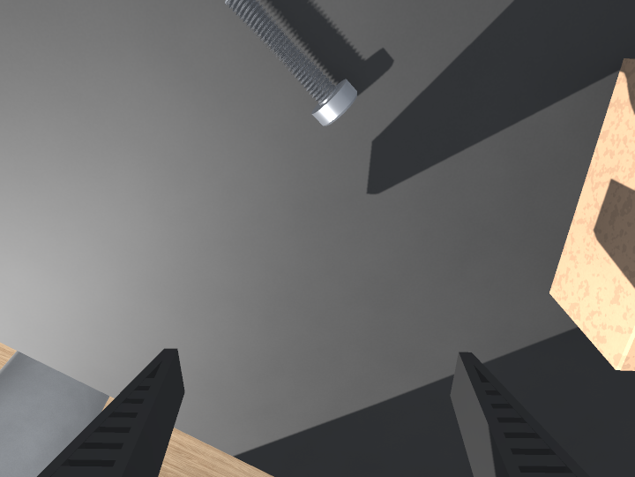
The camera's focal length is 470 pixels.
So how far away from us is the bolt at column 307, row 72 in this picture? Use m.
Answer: about 0.14 m
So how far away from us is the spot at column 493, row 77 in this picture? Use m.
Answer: about 0.15 m
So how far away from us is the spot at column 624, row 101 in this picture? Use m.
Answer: about 0.15 m
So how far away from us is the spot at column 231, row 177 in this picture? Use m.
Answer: about 0.17 m
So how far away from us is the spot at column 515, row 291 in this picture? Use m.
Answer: about 0.19 m
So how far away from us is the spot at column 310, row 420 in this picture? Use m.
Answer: about 0.22 m
